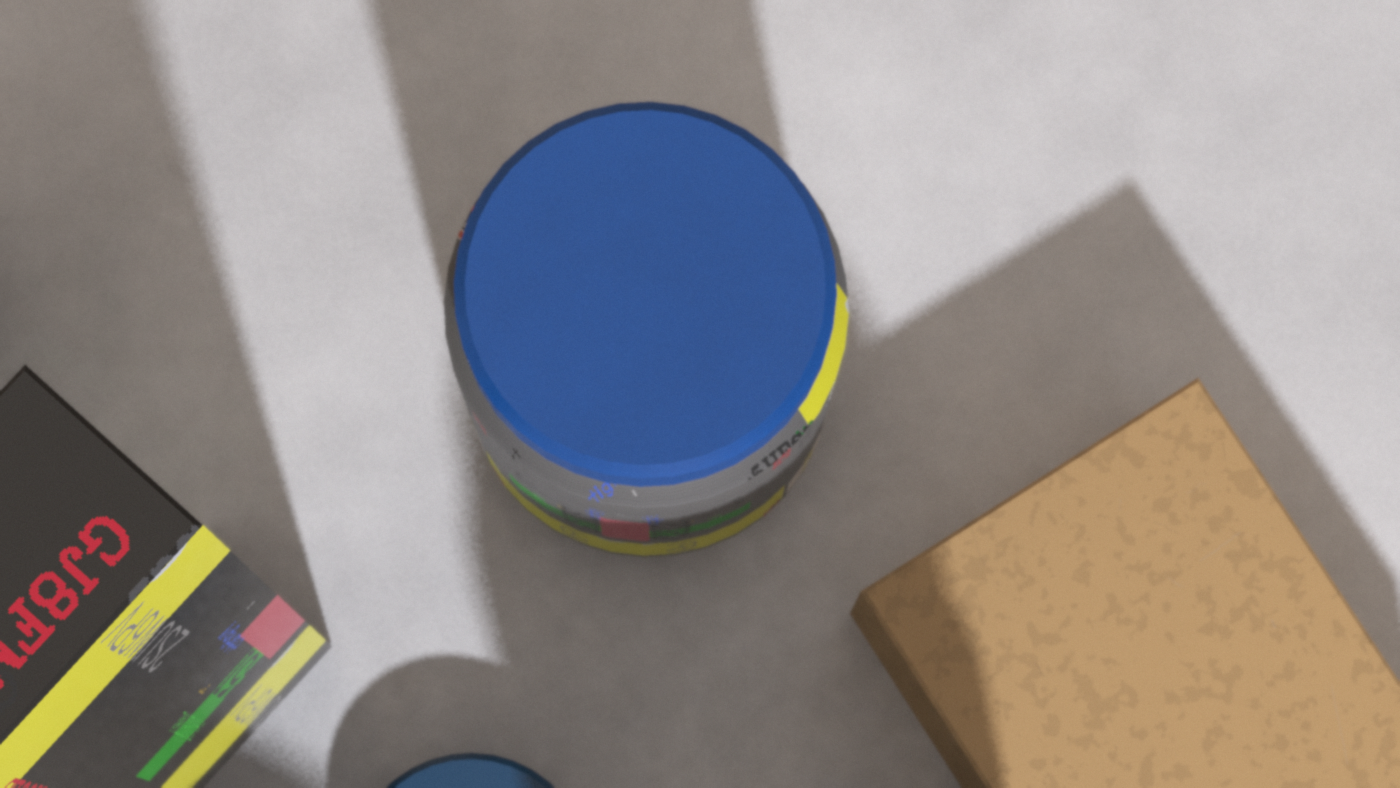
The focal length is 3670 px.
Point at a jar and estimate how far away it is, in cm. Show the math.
Location: (646, 327)
Edge pixels: (448, 270), (834, 384)
Apparent size = √((834 - 448)² + (384 - 270)²) = 402 px
True size ≈ 7.1 cm
Depth = focal length × true size / apparent size = 3670 × 7.1 / 402 = 64.8 cm
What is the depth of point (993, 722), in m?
0.671
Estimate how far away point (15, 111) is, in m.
0.733
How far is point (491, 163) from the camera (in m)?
0.732
